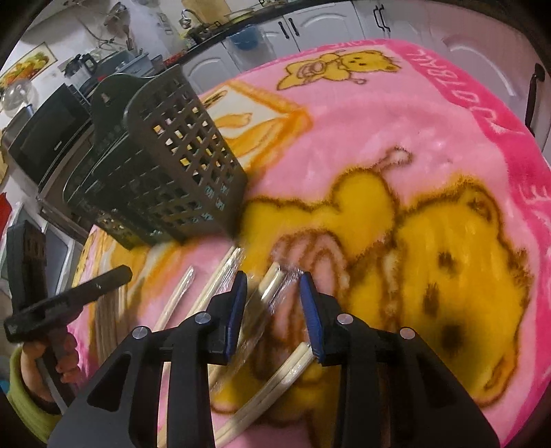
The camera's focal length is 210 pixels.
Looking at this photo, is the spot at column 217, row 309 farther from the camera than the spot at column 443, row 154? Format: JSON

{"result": false}

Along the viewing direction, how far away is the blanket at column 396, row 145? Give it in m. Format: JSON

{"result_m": 0.14}

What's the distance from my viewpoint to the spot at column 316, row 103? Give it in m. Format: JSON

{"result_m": 0.21}

